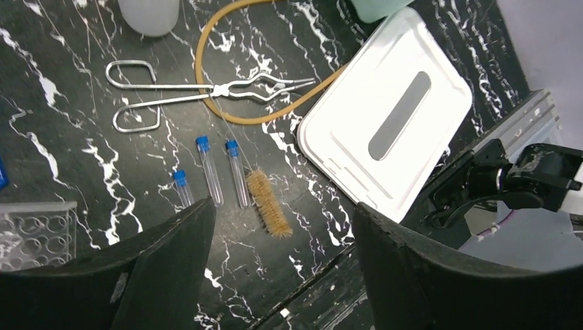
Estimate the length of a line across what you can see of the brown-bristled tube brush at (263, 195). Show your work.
Actual size ≈ 9.0 cm
Endpoints: (252, 171), (283, 237)
Apparent size = √((283 - 252)² + (237 - 171)²) = 73 px
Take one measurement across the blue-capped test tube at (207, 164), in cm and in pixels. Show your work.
Actual size ≈ 8.4 cm
Endpoints: (200, 136), (219, 205)
Apparent size = √((219 - 200)² + (205 - 136)²) = 72 px
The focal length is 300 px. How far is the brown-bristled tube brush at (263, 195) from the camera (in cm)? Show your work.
Distance from the camera = focal length × actual size / apparent size = 300 × 9.0 / 73 = 37.0 cm
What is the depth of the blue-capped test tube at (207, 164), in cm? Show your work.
Distance from the camera = focal length × actual size / apparent size = 300 × 8.4 / 72 = 35.0 cm
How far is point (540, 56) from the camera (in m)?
0.571
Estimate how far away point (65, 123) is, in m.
0.298
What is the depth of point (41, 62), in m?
0.291
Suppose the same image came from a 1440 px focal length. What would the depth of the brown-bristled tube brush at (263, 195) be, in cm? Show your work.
Distance from the camera = focal length × actual size / apparent size = 1440 × 9.0 / 73 = 177.5 cm
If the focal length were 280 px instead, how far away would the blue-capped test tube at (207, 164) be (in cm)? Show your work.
Distance from the camera = focal length × actual size / apparent size = 280 × 8.4 / 72 = 32.7 cm
